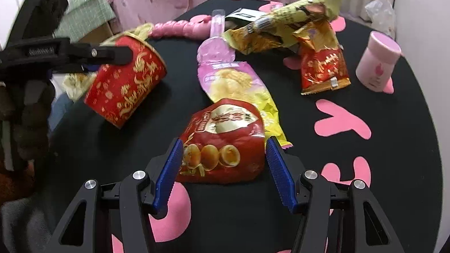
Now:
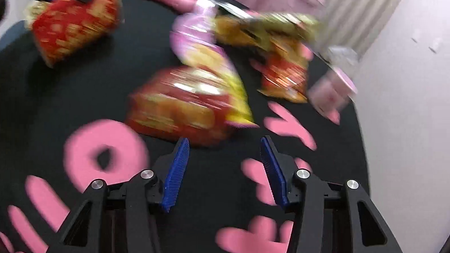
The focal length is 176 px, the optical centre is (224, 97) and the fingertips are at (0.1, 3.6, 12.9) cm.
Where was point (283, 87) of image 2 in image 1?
[319, 80]
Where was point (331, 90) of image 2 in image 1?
[374, 60]
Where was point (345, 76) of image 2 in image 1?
[383, 37]
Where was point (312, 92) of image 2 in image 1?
[359, 68]
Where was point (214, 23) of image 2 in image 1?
[232, 38]
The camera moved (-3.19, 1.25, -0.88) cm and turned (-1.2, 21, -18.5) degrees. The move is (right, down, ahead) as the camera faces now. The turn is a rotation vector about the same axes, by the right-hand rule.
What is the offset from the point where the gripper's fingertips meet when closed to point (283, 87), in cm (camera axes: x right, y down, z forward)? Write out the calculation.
In image 1: (319, 80)
Lens distortion: too large to triangulate
Depth by eye: about 19.8 cm
Right of the camera: about 6.9 cm
Down from the camera: about -1.1 cm
Offset = (right, down, depth) - fingertips = (6.9, -1.1, 19.8) - (0.1, 3.6, 12.9) = (6.8, -4.7, 6.9) cm
Would the fingertips close on that exact spot? no
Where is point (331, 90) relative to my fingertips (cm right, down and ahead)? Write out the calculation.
In image 1: (374, 60)
Lens distortion: too large to triangulate
Depth by eye: about 22.1 cm
Right of the camera: about 15.7 cm
Down from the camera: about -1.0 cm
Offset = (right, down, depth) - fingertips = (15.7, -1.0, 22.1) - (0.1, 3.6, 12.9) = (15.6, -4.6, 9.2) cm
Would the fingertips close on that exact spot? no
